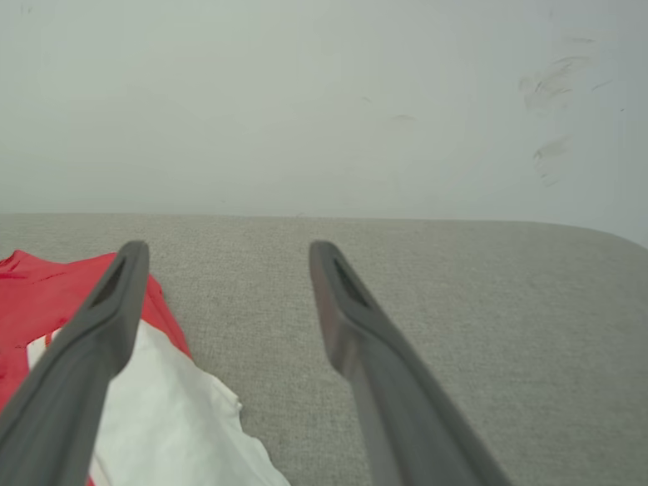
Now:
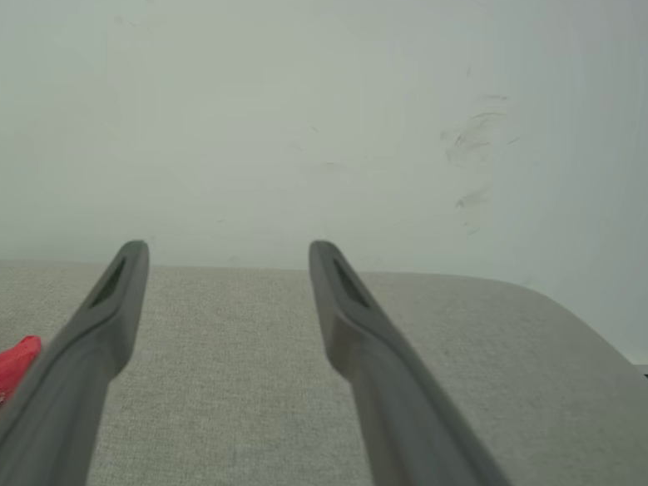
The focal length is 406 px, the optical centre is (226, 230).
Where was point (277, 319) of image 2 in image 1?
[359, 257]
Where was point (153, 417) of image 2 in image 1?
[256, 331]
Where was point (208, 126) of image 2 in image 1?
[278, 82]
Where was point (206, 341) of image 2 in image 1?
[294, 274]
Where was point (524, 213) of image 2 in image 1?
[607, 163]
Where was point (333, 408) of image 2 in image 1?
[422, 328]
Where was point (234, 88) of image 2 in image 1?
[305, 42]
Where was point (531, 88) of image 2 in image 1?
[619, 29]
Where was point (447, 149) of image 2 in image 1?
[526, 97]
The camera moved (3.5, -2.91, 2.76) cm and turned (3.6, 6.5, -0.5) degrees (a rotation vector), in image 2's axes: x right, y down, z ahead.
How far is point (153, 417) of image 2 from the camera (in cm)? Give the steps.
Match in image 1: (256, 331)
Lens distortion: small
Without the rotation = (256, 331) rotated by (-3.6, -6.5, 0.5) degrees = (209, 358)
Disparity in y = 358 - 417 = -59 px
Pixels from centre = 358 - 230 = 128 px
Depth = (focal length × move down - pixels from centre × move ahead) / disparity = (406 × (-2.91) - 128 × 2.76) / (-59) = (-1181.46 - 353.28) / (-59) = -1534.74 / (-59) = 26.0 cm
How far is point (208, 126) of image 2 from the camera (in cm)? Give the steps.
Match in image 1: (278, 82)
Lens distortion: small
Without the rotation = (278, 82) rotated by (-3.6, -6.5, 0.5) degrees = (232, 112)
Disparity in x = 232 - 208 = 24 px
Pixels from centre = 232 - 226 = 6 px
Depth = (focal length × move right - pixels from centre × move ahead) / disparity = (406 × 3.5 - 6 × 2.76) / 24 = (1421 - 16.56) / 24 = 1404.44 / 24 = 58.5 cm
